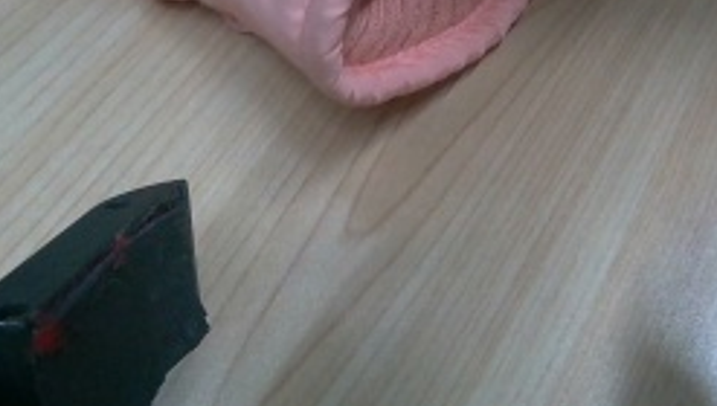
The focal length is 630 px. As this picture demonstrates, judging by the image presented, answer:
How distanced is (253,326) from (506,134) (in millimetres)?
65

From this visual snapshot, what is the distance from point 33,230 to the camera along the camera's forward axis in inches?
5.53

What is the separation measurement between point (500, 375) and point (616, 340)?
22mm

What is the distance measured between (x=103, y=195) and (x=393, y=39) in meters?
0.072

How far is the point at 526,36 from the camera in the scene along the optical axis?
145 mm

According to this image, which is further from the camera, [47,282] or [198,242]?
[198,242]

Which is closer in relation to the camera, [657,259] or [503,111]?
[657,259]

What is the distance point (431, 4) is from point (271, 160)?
0.160 feet

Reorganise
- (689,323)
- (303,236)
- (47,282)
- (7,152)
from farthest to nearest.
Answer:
(7,152), (303,236), (689,323), (47,282)

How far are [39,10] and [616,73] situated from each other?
15.1 centimetres

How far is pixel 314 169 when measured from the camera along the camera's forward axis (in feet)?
0.448

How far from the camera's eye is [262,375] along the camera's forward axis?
117 mm

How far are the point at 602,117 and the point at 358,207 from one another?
0.183 ft

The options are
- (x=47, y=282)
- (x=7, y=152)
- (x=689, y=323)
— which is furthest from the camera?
(x=7, y=152)

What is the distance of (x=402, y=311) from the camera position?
0.118m

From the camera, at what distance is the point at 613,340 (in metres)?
0.109

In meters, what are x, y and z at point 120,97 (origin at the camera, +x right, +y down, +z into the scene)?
(-0.057, -0.026, 0.156)

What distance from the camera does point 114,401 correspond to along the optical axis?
0.076 meters

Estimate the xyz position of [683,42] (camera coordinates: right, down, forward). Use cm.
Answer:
(7.4, -3.7, 13.7)

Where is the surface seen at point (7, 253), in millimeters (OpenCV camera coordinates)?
(-74, 11, 139)

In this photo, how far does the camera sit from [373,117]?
14.1 centimetres

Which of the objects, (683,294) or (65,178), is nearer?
(683,294)

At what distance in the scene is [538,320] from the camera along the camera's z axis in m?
0.113
